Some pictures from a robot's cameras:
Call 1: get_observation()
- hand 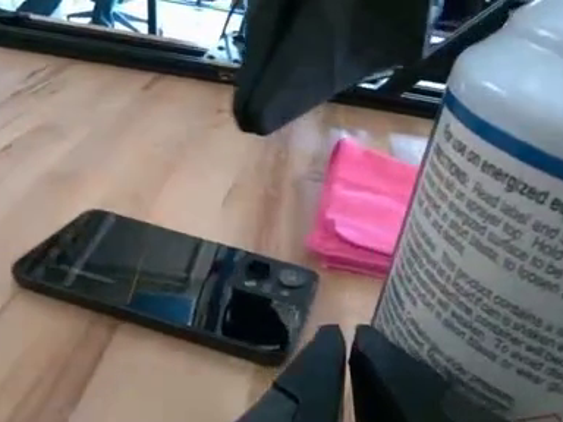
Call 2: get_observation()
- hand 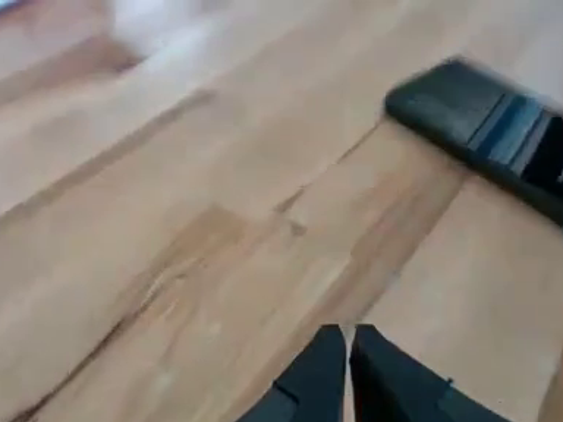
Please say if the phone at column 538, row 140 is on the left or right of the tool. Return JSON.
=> {"value": "right"}
